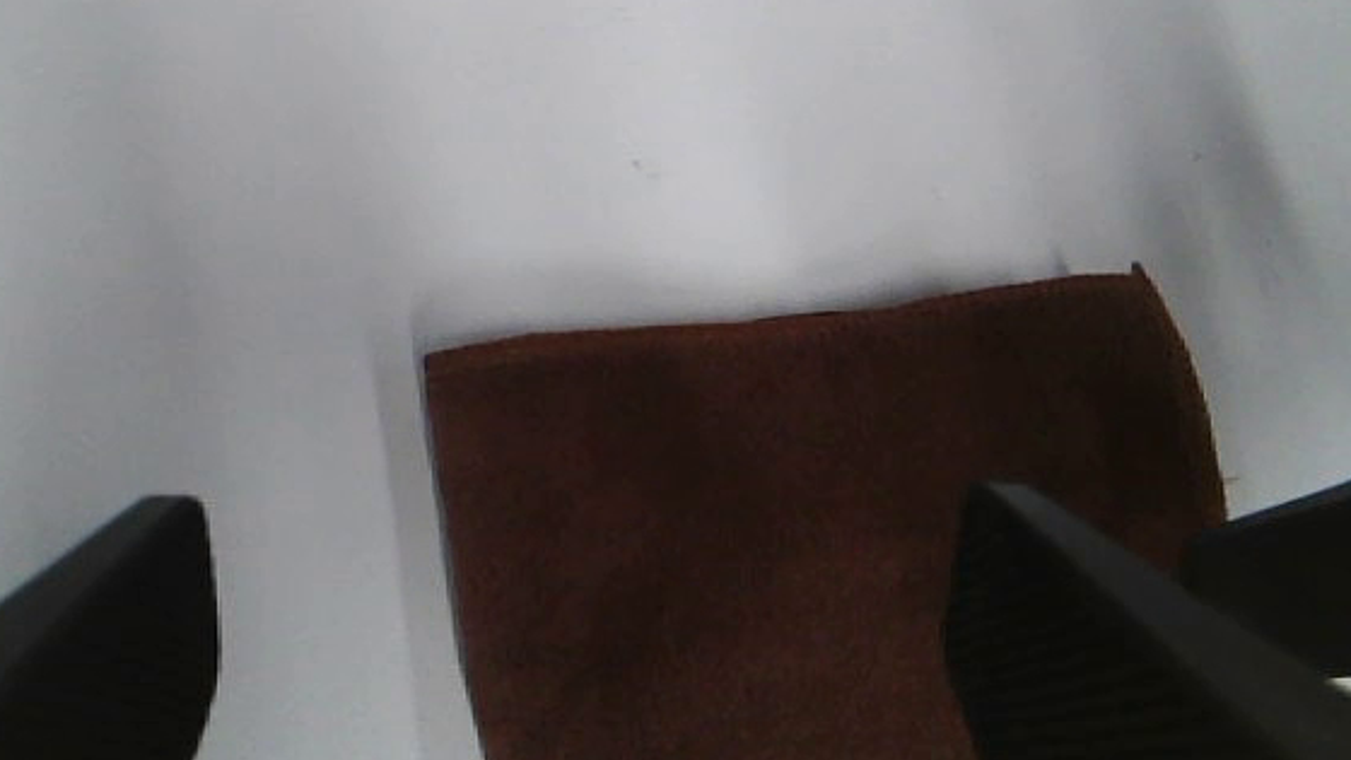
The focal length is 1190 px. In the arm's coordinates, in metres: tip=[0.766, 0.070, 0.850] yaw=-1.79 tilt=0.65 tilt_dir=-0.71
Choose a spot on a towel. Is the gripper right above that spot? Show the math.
Towel: at (802, 560)
Spot straight below the gripper: (353, 540)
Gap right in the picture: about 0.093 m
Gap up in the picture: about -0.004 m
Picture right, in the arm's axes = (cos(yaw), sin(yaw)) = (cos(-1.79), sin(-1.79)) = (-0.217, -0.976)
Picture up, in the arm's axes = (-sin(yaw), cos(yaw)) = (0.976, -0.217)
Move = gap right * picture right + gap up * picture up = 0.093 * (-0.217, -0.976) + (-0.004) * (0.976, -0.217) = (-0.024, -0.090) m
New position = tip + move = (0.766, 0.070) + (-0.024, -0.090) = (0.742, -0.020) m
Length of the move = sqrt((-0.024)^2 + (-0.090)^2) = 0.093 m
Lined up (within 0.02 m)? 0.093 >= 0.02, so no
